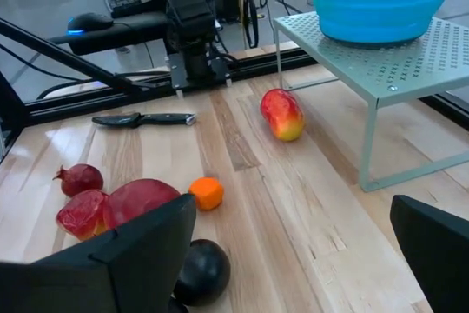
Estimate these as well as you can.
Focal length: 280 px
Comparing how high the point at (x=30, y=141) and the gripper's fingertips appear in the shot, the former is higher.
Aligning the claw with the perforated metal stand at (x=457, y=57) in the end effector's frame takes 20.4 cm right and 5.1 cm up.
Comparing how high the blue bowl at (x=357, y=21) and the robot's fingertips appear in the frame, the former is higher.
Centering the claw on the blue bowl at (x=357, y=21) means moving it 9.1 cm right and 9.0 cm up.
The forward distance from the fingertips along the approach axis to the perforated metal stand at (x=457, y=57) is 24.4 cm.
